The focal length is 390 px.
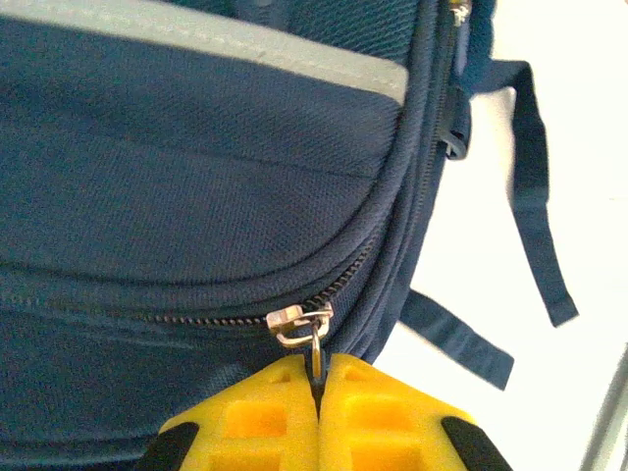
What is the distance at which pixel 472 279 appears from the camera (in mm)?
266

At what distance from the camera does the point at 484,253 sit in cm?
27.3

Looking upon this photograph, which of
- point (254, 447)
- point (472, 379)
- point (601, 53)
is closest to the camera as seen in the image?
point (254, 447)

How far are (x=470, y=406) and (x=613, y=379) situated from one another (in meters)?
0.143

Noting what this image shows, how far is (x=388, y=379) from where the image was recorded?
78 mm

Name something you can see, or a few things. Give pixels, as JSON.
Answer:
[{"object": "slider", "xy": [294, 321]}]

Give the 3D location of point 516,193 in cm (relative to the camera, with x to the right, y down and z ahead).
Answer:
(15.3, -3.0, 29.1)

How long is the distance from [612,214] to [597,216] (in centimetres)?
2.1

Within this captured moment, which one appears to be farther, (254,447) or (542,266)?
(542,266)

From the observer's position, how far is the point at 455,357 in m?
0.251

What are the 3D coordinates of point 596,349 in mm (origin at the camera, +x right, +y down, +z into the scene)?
(221, 92, 300)

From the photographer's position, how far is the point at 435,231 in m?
0.261

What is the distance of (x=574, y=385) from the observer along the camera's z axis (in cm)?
28.6

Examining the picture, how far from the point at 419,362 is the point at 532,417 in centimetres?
10.2

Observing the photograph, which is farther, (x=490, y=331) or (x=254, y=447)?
(x=490, y=331)

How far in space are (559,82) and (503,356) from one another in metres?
0.240

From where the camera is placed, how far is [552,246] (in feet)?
0.974

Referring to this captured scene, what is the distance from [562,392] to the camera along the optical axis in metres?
0.281
